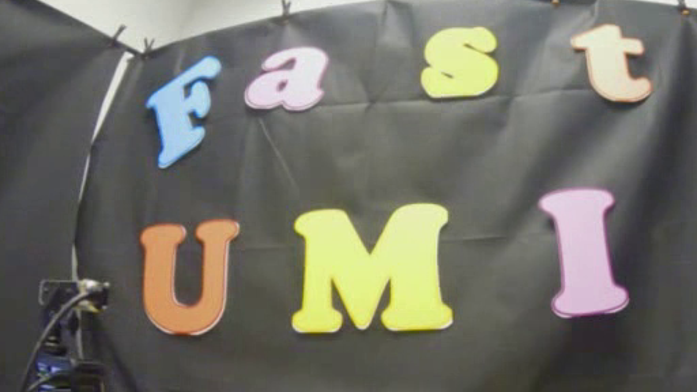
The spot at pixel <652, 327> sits 68 cm from the camera.
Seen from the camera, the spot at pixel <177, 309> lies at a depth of 103 cm.
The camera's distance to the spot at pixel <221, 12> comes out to 160 cm.
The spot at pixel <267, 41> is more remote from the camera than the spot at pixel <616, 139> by 41 cm.
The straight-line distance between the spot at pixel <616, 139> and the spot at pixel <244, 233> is 90 cm.
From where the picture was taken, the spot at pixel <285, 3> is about 127 cm away.
